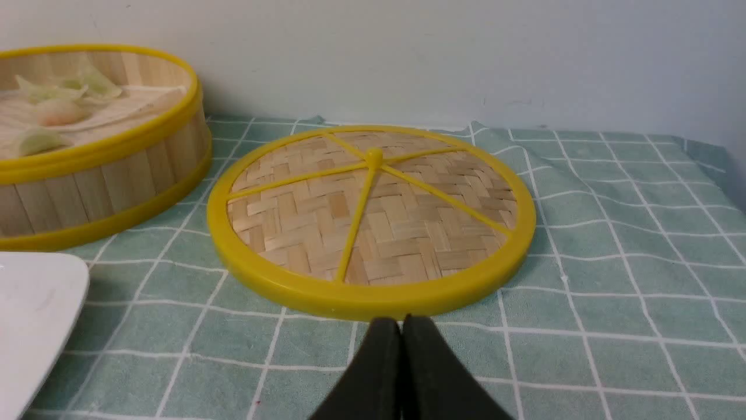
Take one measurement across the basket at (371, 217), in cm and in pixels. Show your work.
Physical size: about 22.2 cm
Edge pixels: (208, 223), (535, 223)
Size in pixels = 535 - 208 = 327 px
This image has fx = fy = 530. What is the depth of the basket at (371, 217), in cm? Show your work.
Distance from the camera = focal length * physical size / size in pixels = 530 * 22.2 / 327 = 36.0 cm
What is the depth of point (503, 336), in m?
0.30
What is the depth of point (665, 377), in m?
0.28
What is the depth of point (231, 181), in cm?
39.9
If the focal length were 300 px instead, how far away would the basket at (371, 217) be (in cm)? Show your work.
Distance from the camera = focal length * physical size / size in pixels = 300 * 22.2 / 327 = 20.4 cm
